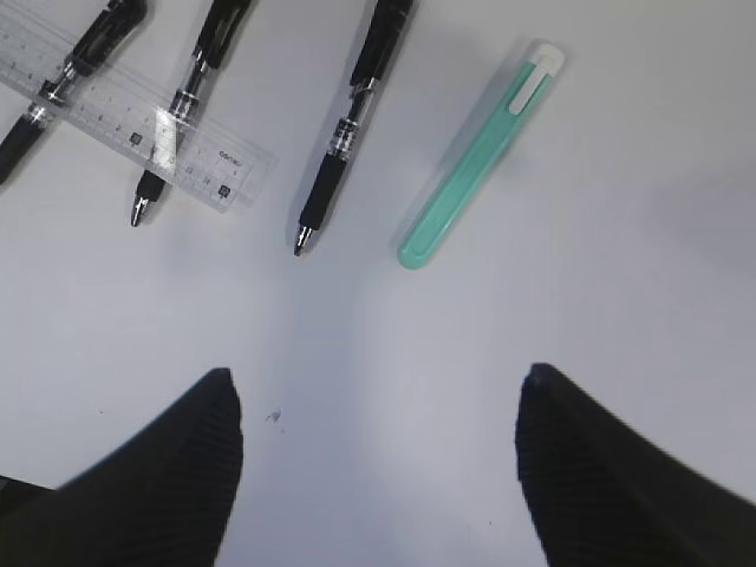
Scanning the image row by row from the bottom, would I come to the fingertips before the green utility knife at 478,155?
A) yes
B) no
A

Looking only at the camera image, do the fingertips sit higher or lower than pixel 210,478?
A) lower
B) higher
B

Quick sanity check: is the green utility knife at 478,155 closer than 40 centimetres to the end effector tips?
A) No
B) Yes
B

